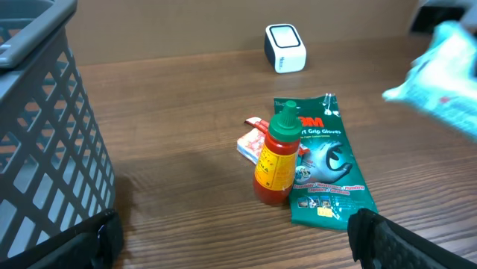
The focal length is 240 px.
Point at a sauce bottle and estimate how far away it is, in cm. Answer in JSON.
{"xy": [277, 160], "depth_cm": 31.3}
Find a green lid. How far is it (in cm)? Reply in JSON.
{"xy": [285, 122], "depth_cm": 28.7}
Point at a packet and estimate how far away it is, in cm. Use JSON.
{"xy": [330, 193], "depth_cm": 38.0}
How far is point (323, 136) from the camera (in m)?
0.472
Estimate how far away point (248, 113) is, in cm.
53.9
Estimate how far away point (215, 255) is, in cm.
33.0
